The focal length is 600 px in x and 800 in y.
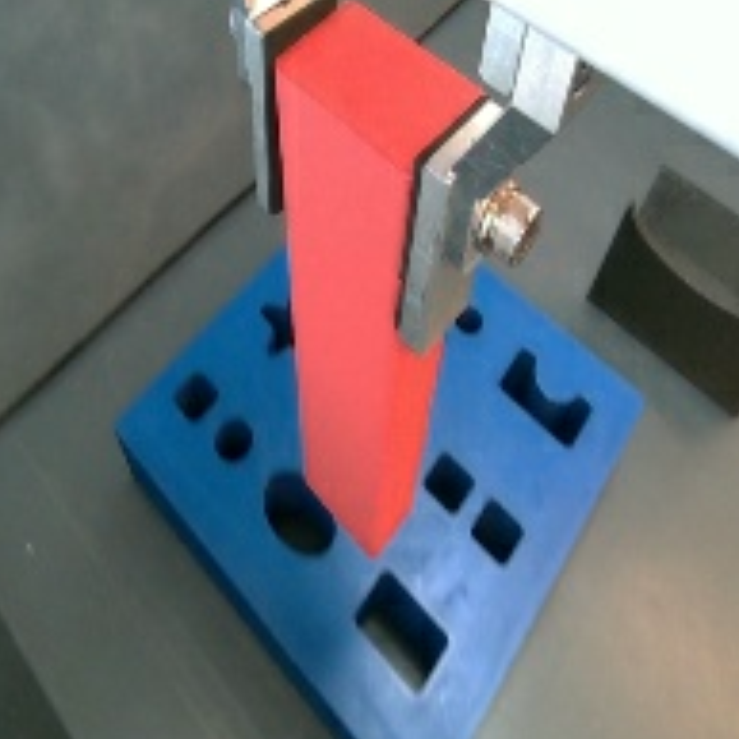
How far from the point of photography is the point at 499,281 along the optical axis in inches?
15.98

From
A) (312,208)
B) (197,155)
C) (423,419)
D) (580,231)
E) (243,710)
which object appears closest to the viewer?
(312,208)

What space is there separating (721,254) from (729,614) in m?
0.213

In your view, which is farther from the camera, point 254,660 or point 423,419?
point 254,660

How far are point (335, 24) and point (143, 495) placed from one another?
301 mm

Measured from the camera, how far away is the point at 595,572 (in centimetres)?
37.8

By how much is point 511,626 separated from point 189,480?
17.9 cm

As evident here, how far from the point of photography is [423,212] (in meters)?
0.115

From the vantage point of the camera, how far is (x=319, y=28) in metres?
0.130

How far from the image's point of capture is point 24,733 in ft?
0.914

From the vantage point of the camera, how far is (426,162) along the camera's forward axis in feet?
0.363

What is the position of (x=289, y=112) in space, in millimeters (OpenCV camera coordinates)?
(-17, -42, 128)

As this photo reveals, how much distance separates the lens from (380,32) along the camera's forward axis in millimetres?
129

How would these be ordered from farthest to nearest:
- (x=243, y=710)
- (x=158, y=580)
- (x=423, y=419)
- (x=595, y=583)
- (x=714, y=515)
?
(x=714, y=515)
(x=595, y=583)
(x=158, y=580)
(x=243, y=710)
(x=423, y=419)

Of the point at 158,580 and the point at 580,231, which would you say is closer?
the point at 158,580

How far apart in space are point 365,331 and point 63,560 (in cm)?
28.8

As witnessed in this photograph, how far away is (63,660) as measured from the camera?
32.6 centimetres

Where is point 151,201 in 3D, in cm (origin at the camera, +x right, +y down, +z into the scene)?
(-16.3, -9.5, 43.6)

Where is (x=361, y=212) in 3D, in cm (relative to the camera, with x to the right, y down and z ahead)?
(-0.2, -2.5, 12.7)

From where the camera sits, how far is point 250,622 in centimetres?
32.8

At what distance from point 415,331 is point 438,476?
0.241 m

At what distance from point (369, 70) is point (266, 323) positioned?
26.1 cm

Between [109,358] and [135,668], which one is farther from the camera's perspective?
[109,358]
